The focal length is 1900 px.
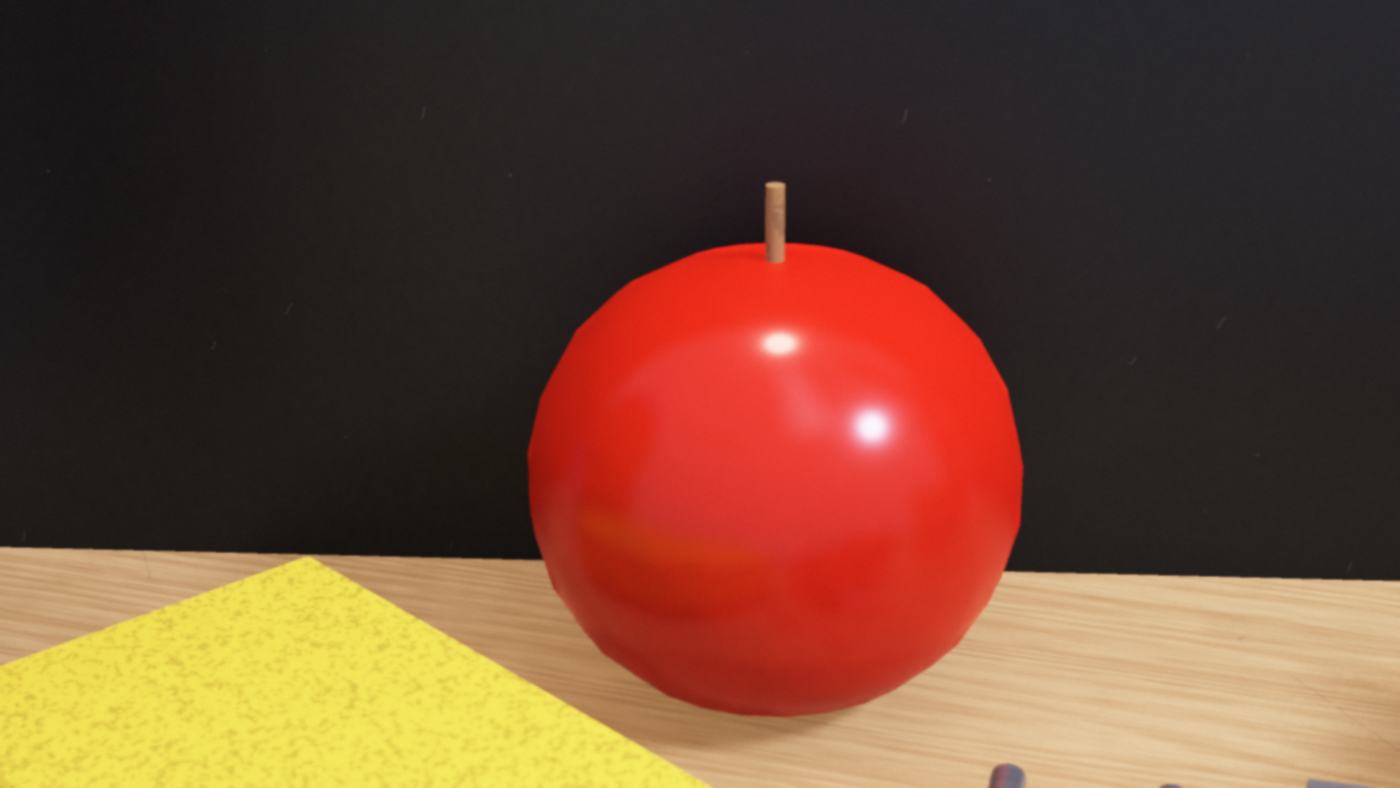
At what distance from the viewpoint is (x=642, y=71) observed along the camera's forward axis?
278mm

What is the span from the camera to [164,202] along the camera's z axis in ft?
0.954

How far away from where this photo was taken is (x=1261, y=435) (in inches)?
11.46

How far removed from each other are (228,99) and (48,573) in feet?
0.273

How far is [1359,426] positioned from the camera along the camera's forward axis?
28.9 cm

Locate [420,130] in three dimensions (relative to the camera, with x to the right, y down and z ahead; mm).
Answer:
(-42, -39, 284)

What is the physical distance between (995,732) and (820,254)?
2.71 inches

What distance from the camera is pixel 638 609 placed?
0.780ft

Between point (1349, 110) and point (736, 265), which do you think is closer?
point (736, 265)

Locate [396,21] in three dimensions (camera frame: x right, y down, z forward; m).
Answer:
(-0.044, -0.054, 0.278)

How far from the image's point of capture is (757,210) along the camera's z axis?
0.933 feet

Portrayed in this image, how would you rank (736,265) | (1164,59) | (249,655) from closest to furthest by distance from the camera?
(249,655) → (736,265) → (1164,59)

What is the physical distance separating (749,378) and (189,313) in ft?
0.356

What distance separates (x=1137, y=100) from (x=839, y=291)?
0.206 ft

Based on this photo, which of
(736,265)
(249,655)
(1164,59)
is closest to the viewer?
(249,655)

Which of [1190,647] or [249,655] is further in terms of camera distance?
[1190,647]

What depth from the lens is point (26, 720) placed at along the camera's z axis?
0.691 ft

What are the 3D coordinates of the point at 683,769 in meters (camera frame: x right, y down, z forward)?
(-0.002, 0.049, 0.249)

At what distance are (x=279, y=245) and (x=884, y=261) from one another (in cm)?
9.3

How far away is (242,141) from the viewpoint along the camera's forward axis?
286 mm

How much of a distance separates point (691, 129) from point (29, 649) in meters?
0.125

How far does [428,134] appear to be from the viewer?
0.284 metres
